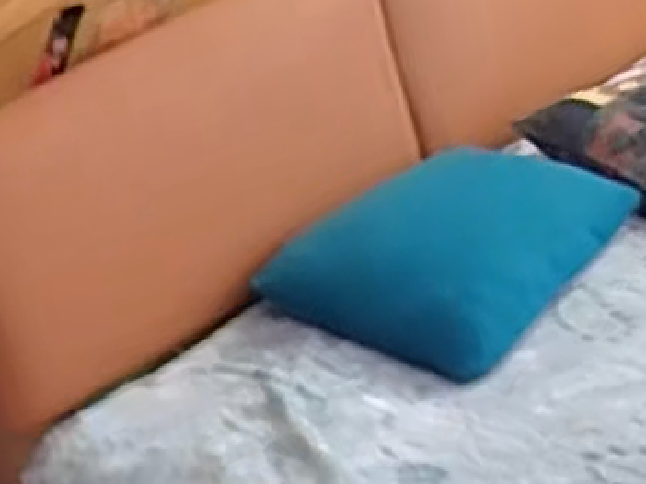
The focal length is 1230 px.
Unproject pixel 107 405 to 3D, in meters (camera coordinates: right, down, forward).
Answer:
(-0.235, 0.180, 1.343)

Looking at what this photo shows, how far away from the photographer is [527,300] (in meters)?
1.43

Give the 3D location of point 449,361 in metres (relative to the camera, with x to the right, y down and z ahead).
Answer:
(0.141, 0.133, 1.349)

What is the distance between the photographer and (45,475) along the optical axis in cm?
126.8

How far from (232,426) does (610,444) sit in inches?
15.41

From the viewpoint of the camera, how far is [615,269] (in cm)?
151.8

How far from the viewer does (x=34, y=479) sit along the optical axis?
1274 mm

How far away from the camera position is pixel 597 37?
2.04 m

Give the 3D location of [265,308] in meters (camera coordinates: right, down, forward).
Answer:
(-0.069, 0.081, 1.490)

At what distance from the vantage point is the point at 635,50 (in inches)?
80.65

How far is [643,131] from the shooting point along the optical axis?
1.64 m

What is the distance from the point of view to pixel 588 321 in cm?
143.6

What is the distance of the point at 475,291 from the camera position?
1388mm
